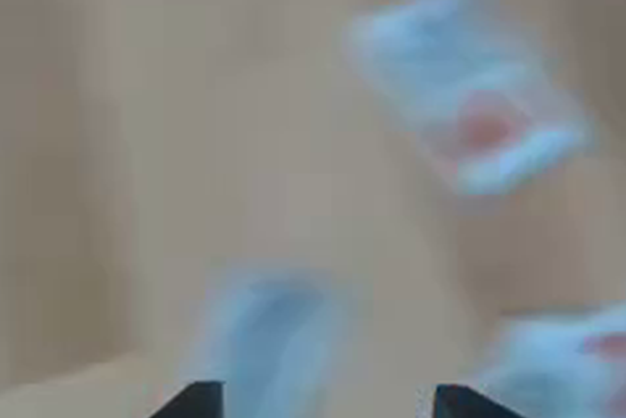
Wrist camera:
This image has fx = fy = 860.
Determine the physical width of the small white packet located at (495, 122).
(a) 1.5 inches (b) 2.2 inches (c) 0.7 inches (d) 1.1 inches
a
